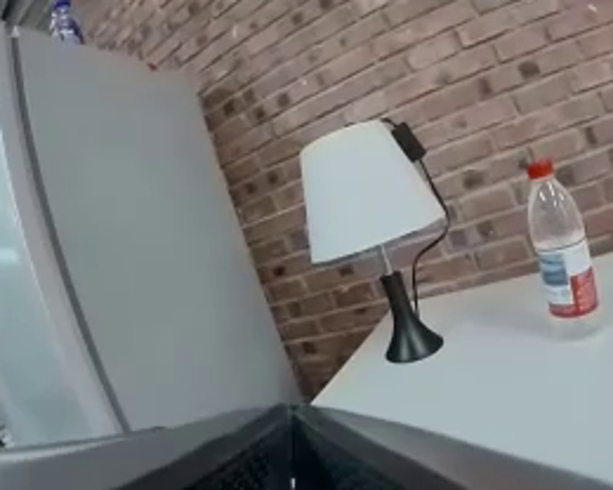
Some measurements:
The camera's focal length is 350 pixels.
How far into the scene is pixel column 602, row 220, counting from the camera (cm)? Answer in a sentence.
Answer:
Pixel column 602, row 220 sits 64.4 cm from the camera.
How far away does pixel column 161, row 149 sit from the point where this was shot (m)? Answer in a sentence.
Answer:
The range from the camera to pixel column 161, row 149 is 0.748 m.
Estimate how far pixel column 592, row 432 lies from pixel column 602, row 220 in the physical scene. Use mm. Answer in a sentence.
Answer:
Taking depth into account, pixel column 602, row 220 and pixel column 592, row 432 are 588 mm apart.
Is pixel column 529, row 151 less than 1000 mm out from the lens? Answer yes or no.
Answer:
Yes.
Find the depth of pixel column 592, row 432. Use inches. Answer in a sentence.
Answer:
The z-distance from the camera to pixel column 592, row 432 is 10.0 in.
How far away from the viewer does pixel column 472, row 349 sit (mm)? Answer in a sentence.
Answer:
Measured from the camera, pixel column 472, row 349 is 502 mm away.
